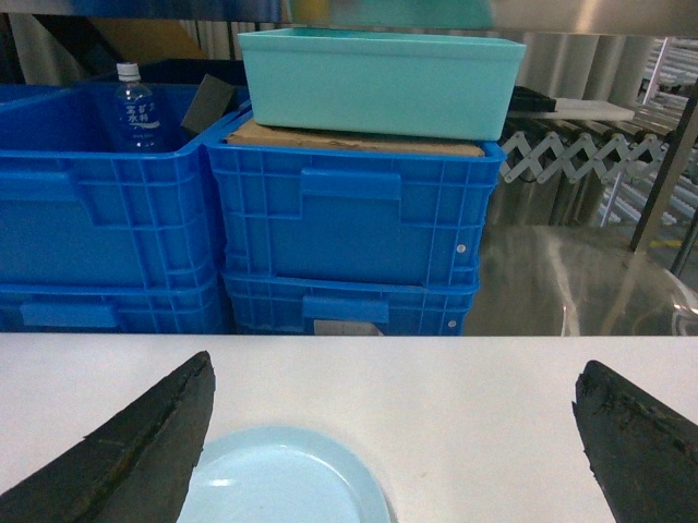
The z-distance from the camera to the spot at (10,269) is 18.9 in.
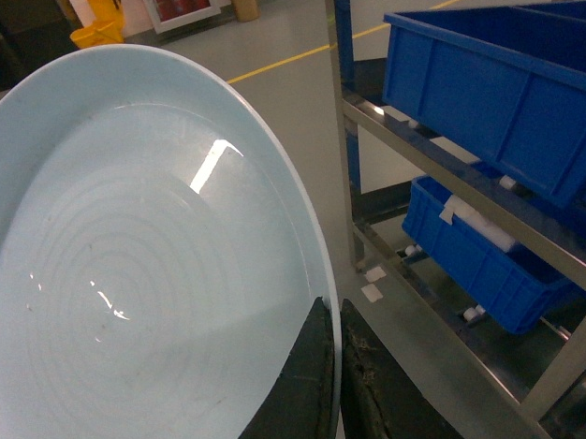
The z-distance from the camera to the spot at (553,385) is 24.1 in.
